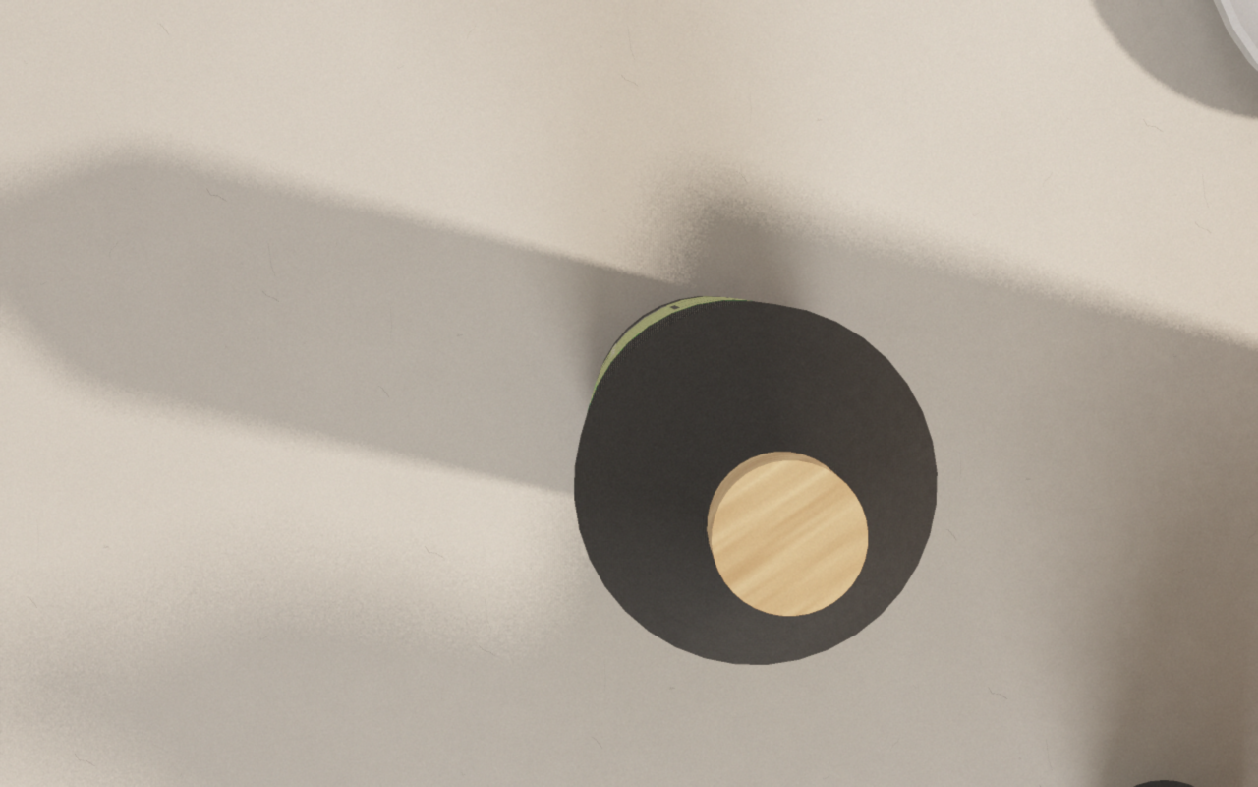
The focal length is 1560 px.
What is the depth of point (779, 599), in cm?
30.0
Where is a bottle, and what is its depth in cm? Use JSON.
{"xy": [752, 479], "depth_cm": 29.9}
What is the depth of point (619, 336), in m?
0.605
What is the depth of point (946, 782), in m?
0.620
